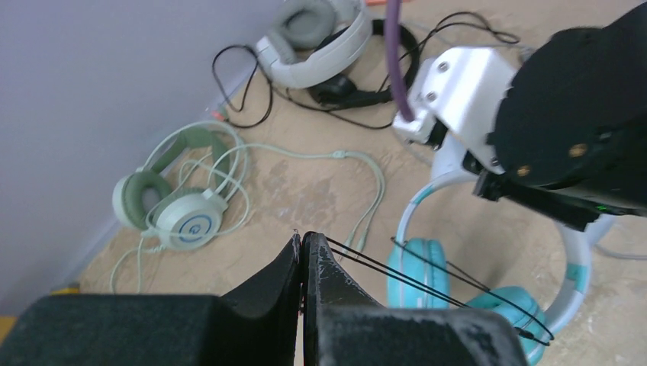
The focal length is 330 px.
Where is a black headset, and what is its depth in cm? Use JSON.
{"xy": [338, 94], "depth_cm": 49.8}
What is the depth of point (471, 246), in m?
0.434
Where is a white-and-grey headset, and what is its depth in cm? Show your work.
Position in the image: (308, 19)
Edges: (256, 44), (365, 44)
Span in the image = 365 - 256 = 109 px
True span ≈ 17.1 cm
Distance = focal length · true span / span in the image = 330 · 17.1 / 109 = 51.8 cm
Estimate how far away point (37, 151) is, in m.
0.464
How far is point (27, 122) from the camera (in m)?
0.436
